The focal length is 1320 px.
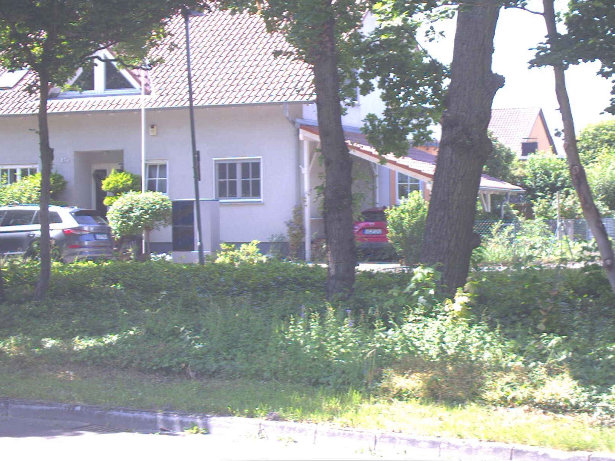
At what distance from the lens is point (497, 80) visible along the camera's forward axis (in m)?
15.4

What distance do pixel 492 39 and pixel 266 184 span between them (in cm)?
2037

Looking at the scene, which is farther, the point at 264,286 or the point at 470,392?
the point at 264,286

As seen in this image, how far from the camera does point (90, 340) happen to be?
14.3 meters

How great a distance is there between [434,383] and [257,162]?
25983 mm

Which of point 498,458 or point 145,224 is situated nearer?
point 498,458

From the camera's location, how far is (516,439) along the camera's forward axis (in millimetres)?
8345

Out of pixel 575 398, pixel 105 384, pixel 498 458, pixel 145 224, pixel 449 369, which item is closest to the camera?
pixel 498 458

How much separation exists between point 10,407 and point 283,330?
2.88 metres

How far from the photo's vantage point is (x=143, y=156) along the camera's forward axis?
3685 centimetres

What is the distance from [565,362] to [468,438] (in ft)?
5.97

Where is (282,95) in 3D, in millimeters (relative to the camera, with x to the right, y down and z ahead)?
(-661, -3525, 34659)

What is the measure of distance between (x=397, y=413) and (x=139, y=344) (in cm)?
423

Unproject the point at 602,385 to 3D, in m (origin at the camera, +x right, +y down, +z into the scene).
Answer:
(2.09, 1.09, 9.30)

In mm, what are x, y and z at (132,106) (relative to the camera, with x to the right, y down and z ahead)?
(-4809, -3375, 36175)

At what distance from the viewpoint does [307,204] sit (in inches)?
1364

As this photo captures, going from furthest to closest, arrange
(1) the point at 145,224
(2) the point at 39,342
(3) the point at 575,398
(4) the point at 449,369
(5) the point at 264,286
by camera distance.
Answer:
(1) the point at 145,224 > (5) the point at 264,286 > (2) the point at 39,342 > (4) the point at 449,369 > (3) the point at 575,398

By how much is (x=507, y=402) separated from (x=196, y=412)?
237 centimetres

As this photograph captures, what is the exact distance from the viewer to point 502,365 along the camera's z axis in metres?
10.3

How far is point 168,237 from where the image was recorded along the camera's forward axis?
36600mm

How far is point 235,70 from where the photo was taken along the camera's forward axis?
36.5 metres

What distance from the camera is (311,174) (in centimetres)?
3481

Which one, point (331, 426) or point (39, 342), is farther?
point (39, 342)
